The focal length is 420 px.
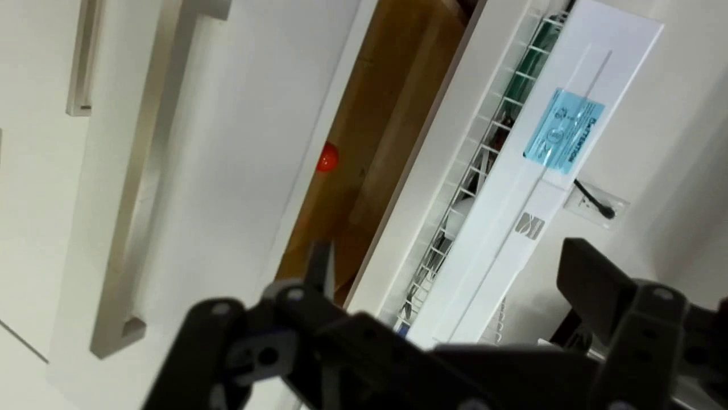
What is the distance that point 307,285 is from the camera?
0.394ft

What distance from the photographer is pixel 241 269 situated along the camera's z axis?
0.249 metres

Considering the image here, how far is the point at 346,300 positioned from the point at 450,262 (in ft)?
0.620

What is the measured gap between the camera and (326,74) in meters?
0.204

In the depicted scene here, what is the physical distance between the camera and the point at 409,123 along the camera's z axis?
697 mm

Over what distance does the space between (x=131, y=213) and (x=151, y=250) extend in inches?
1.48

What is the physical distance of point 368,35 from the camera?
1.593 feet

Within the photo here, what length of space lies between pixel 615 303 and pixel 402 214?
1.149ft

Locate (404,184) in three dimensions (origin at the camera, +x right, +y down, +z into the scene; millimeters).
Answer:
(42, -25, 468)

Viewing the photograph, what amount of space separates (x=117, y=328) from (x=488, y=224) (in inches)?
18.78

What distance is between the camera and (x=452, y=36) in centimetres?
64.3

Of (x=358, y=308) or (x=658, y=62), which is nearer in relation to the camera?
(x=358, y=308)

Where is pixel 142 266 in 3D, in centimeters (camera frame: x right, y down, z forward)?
(-14.4, 3.9, 26.9)

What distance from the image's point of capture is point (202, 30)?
210 millimetres

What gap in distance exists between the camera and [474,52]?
0.412 metres

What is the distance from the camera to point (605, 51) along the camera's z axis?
51.1 centimetres

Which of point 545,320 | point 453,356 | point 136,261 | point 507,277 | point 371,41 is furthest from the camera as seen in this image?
point 545,320

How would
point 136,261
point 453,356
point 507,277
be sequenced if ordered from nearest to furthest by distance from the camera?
point 453,356 < point 136,261 < point 507,277

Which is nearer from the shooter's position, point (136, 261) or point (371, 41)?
point (136, 261)

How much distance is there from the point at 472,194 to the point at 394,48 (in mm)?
236

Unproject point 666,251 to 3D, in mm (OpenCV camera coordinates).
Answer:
(669, 100, 934)

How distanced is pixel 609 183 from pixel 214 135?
95.2 cm

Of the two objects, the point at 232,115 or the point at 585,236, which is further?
the point at 585,236
